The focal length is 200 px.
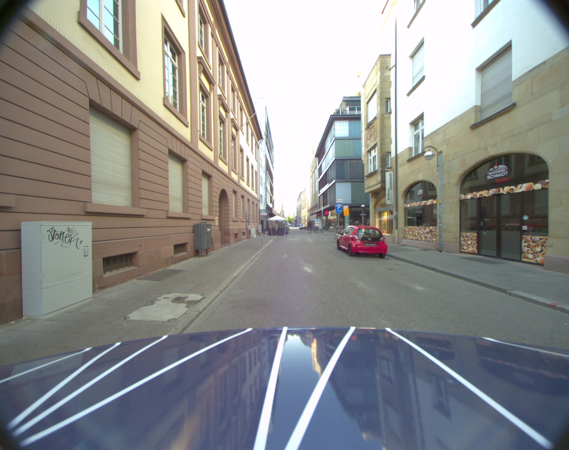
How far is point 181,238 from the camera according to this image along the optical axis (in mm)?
7702

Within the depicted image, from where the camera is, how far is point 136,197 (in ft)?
17.9

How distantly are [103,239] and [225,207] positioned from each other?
31.4 ft

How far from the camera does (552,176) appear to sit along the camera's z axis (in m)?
5.40

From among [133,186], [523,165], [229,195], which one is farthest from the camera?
[229,195]

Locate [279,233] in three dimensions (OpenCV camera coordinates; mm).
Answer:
(-759, 754, 25758)

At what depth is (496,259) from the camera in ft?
23.5

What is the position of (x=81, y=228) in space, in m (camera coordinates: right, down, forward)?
(-4.07, 0.02, 3.98)

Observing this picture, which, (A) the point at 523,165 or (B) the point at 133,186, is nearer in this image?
(B) the point at 133,186

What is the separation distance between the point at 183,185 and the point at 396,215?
12491mm

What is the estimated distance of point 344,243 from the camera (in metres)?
10.0

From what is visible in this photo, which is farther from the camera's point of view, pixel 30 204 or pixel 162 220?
pixel 162 220

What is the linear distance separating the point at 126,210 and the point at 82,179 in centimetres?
150

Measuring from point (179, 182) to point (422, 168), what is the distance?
1187 cm

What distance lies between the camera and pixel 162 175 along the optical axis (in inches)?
259

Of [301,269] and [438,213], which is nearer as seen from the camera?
[301,269]

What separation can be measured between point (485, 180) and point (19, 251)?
12331 mm

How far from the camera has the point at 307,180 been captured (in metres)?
73.5

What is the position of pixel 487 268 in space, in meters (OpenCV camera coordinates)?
(6.66, 1.36, 6.60)

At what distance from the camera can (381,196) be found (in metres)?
15.3

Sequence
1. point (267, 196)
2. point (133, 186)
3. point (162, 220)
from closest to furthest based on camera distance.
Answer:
1. point (133, 186)
2. point (162, 220)
3. point (267, 196)

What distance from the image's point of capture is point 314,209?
175 feet

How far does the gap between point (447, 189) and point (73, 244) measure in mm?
12450
